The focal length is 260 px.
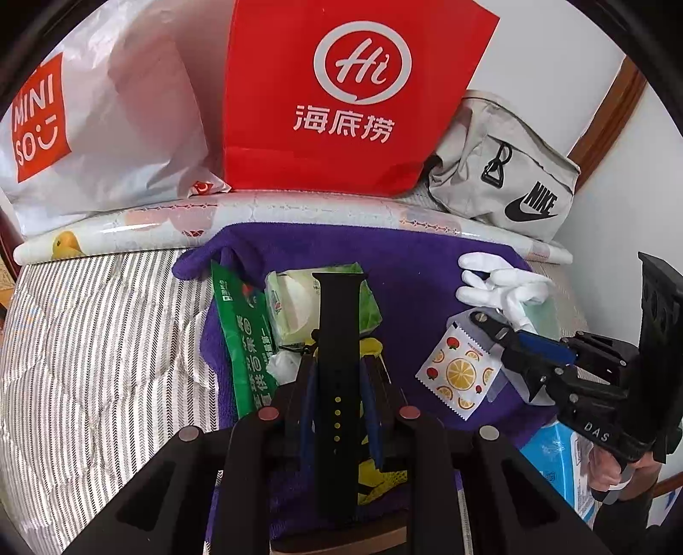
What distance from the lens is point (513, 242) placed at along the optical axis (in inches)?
11.80

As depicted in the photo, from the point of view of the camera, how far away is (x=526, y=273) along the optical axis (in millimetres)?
226

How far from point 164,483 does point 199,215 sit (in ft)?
0.615

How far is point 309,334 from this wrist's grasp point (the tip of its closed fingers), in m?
0.037

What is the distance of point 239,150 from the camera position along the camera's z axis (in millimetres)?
214

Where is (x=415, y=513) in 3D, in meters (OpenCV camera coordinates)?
(0.017, 0.046, 0.040)

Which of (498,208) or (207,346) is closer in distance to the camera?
(207,346)

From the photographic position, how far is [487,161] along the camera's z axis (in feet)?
0.857

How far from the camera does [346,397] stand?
0.116m

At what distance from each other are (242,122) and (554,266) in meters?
0.575

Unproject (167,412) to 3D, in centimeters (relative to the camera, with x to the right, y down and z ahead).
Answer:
(-11.6, 7.9, 13.9)

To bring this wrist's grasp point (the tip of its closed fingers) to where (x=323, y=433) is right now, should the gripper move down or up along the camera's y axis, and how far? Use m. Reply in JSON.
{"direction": "down", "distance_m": 0.027}

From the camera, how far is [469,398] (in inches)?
7.37

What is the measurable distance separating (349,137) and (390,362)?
0.687 ft

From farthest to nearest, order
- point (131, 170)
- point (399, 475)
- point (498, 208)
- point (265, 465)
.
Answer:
1. point (498, 208)
2. point (131, 170)
3. point (399, 475)
4. point (265, 465)

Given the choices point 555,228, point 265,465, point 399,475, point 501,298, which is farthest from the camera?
point 555,228

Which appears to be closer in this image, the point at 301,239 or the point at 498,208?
the point at 301,239

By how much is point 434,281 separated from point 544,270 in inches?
12.32

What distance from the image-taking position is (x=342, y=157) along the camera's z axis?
24.1 centimetres

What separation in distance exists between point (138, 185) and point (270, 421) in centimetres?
21.2

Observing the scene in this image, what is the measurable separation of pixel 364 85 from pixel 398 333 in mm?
219

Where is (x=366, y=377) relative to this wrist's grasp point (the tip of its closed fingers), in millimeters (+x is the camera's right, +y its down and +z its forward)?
(12, -2, -27)

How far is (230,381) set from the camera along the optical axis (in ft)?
0.417

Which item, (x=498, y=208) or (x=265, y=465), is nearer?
(x=265, y=465)

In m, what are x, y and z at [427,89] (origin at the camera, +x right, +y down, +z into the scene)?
(0.085, -0.196, 0.180)

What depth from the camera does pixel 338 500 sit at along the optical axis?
9.4 centimetres

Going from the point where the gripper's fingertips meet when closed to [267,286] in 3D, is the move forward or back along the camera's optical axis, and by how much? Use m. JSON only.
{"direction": "forward", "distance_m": 0.044}
